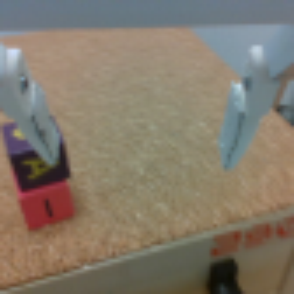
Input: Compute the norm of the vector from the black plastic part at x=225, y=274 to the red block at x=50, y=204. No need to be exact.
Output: 15 centimeters
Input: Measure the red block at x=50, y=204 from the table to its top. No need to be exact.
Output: 3 centimeters
